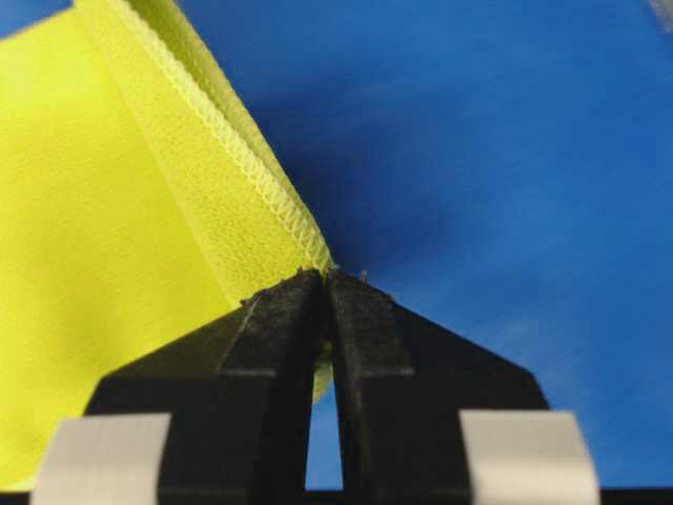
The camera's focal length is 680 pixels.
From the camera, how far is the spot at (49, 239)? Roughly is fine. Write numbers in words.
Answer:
Eight inches
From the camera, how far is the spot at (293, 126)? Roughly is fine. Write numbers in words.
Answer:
Nine inches
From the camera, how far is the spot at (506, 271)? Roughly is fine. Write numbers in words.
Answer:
Ten inches
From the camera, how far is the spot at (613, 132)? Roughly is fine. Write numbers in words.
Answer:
Ten inches
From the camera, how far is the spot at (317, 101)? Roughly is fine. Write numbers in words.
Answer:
Ten inches
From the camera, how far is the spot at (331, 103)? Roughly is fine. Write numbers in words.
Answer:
Ten inches
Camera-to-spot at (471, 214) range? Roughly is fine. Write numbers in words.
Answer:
Ten inches
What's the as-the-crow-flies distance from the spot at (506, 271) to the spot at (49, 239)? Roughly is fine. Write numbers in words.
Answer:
Six inches
